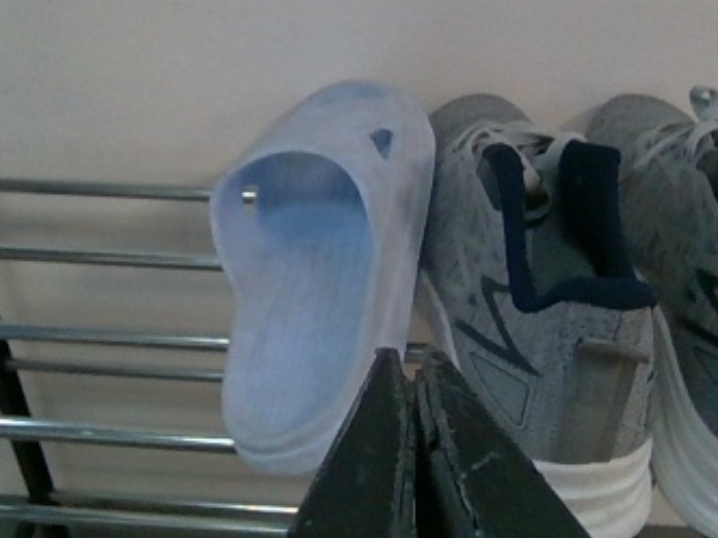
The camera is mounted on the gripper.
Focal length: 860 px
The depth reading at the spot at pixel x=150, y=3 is 46.9 cm.
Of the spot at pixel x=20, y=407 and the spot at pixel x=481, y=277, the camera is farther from the spot at pixel x=20, y=407.
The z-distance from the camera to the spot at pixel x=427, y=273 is 39.7 cm.
